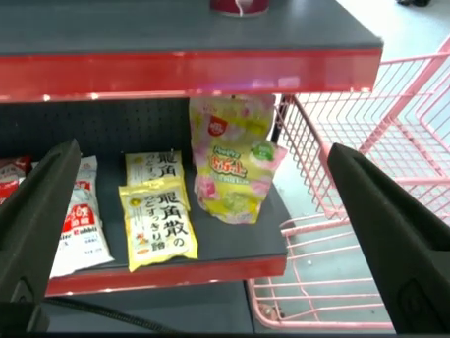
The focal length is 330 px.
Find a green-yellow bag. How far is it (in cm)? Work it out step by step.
Position in the image: (237, 156)
Opposite edges: (194, 162), (284, 156)
Size in the image = √((284 − 194)² + (162 − 156)²) = 90 px
Physical size ≈ 16.3 cm
Distance = focal length × physical size / size in the image = 330 × 16.3 / 90 = 59.8 cm
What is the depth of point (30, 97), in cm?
28.7
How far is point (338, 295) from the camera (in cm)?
93.4
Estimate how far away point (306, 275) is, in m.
0.996
